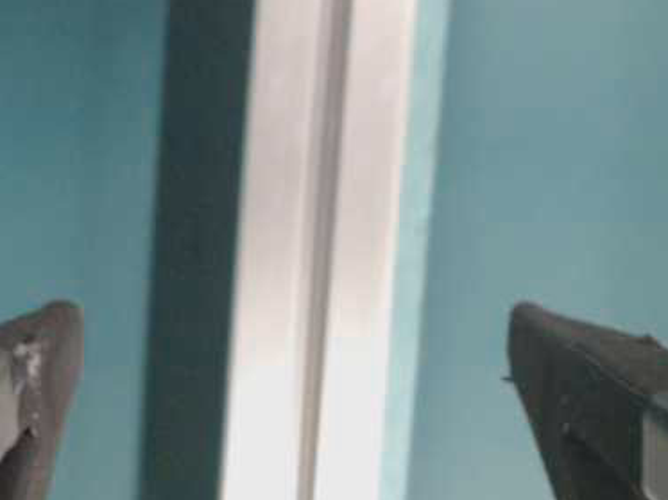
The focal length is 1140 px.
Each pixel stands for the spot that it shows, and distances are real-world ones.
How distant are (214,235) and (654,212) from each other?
11.5cm

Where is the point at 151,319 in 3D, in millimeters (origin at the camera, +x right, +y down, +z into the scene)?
(-46, 18, 288)

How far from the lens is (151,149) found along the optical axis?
0.29 meters

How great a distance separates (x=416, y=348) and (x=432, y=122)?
0.191 feet

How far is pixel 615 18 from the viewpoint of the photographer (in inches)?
11.79

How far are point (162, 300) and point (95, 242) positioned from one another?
0.87 inches

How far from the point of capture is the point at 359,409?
0.876 ft

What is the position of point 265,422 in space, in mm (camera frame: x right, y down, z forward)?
(-16, 40, 267)

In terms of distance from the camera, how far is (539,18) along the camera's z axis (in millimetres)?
298

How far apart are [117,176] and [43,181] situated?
1.9cm

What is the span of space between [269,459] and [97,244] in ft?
0.23

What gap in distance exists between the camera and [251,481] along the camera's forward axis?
26.6 centimetres

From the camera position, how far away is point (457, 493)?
0.29 m

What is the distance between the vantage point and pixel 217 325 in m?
0.29

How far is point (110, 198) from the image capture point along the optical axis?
288mm

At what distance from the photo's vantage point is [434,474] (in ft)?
0.96

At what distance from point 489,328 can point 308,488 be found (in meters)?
0.07

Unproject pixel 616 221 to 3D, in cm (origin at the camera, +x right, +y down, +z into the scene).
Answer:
(7.4, -0.7, 29.8)
